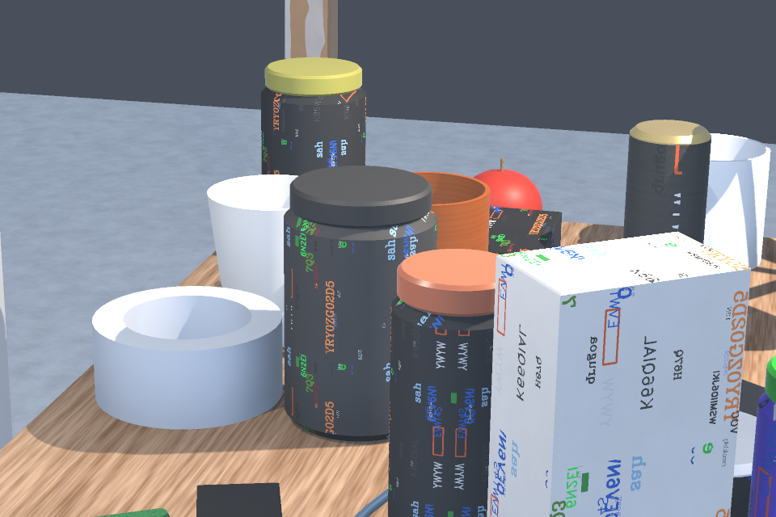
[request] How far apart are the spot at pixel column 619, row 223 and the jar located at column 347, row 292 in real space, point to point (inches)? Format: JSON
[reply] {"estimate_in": 147.1}
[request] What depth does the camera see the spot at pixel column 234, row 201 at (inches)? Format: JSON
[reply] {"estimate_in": 44.0}
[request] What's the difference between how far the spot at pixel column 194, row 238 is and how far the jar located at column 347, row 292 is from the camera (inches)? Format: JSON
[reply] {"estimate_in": 137.5}
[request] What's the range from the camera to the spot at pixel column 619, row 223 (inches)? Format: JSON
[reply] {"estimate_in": 181.0}
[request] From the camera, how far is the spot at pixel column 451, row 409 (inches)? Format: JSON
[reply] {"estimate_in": 30.7}
